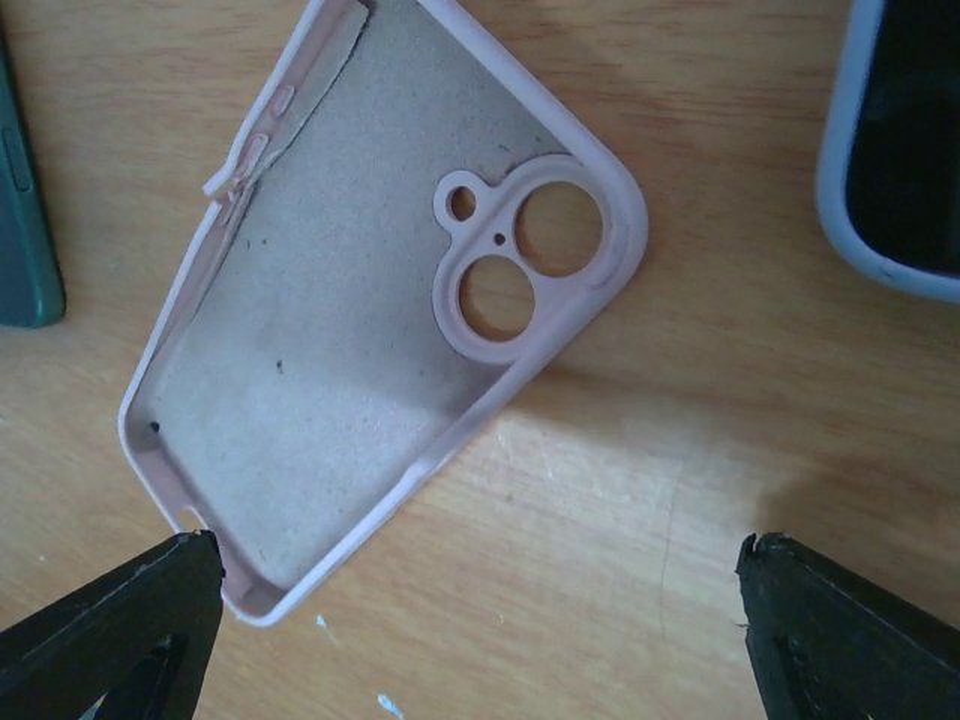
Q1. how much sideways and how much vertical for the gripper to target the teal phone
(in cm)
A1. 13.9 centimeters to the left, then 1.2 centimeters up

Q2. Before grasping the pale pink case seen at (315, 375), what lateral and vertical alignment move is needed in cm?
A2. 3.9 centimeters to the left, then 0.6 centimeters up

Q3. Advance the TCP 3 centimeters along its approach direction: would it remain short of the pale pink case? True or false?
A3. true

